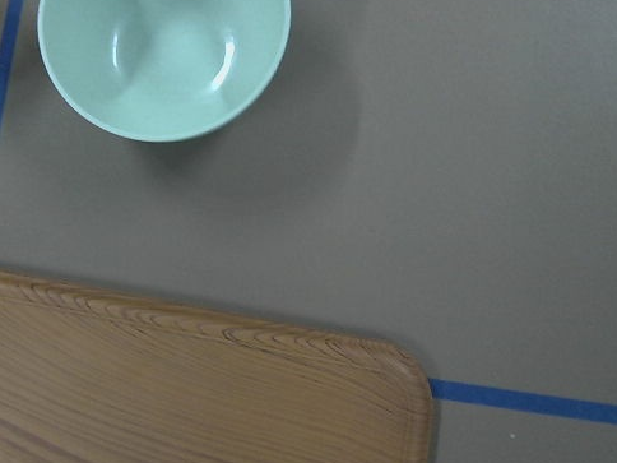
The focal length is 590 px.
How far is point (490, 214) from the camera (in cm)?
33.5
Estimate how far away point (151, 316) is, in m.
0.336
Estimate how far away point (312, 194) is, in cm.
34.7
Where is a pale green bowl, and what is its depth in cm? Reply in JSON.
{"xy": [165, 12], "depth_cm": 36.3}
